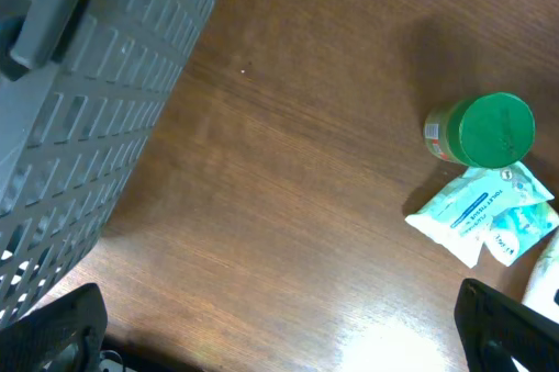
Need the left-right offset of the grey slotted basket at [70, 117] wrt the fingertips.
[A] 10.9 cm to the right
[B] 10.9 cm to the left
B

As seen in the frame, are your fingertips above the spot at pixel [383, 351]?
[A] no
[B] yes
B

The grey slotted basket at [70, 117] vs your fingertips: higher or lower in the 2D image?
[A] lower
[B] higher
B

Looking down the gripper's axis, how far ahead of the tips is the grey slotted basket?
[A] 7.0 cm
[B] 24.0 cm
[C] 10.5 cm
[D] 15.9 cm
C

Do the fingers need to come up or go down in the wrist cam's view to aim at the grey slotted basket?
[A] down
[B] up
B

